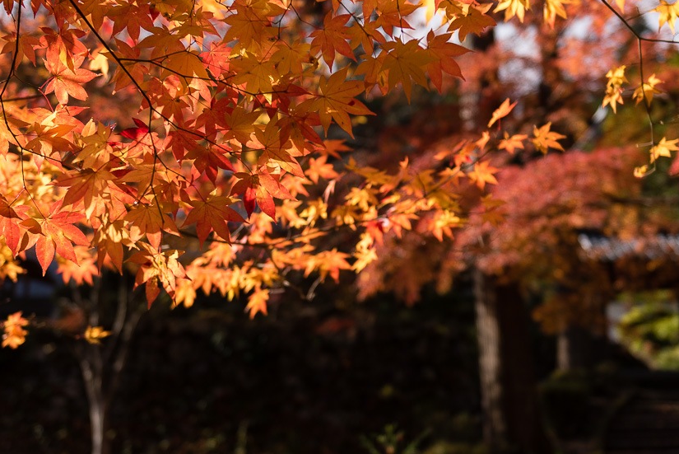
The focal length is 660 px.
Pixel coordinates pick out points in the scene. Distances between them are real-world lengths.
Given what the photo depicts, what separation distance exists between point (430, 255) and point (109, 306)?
6.70 metres

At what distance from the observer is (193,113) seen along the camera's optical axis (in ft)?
5.62

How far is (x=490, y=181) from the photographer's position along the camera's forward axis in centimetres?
253

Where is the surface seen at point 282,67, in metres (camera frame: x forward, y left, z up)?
(1.58, 0.14, 0.38)

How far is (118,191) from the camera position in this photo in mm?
1537

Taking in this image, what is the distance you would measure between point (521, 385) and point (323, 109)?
7.31 m

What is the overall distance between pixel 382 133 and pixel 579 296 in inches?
139

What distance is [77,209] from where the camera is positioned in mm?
1492

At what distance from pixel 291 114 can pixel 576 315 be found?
847 cm

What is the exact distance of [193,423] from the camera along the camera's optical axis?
10966mm

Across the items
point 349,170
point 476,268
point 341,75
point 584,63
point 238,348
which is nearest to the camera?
point 341,75

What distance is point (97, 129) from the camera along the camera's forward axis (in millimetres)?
1612

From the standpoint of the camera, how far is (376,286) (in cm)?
667

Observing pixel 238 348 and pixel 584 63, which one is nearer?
pixel 584 63

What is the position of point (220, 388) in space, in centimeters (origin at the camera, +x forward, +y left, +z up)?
(1142, 202, -274)

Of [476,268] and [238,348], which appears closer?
[476,268]

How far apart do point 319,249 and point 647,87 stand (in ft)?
15.0

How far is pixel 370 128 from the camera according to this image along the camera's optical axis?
10138 mm

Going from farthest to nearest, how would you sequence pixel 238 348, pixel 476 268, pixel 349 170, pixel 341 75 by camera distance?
pixel 238 348, pixel 476 268, pixel 349 170, pixel 341 75

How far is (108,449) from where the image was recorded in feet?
27.2

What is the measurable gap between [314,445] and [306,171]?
862 cm

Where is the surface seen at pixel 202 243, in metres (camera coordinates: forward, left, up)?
(1.59, 0.33, -0.04)

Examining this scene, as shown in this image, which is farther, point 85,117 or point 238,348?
point 238,348
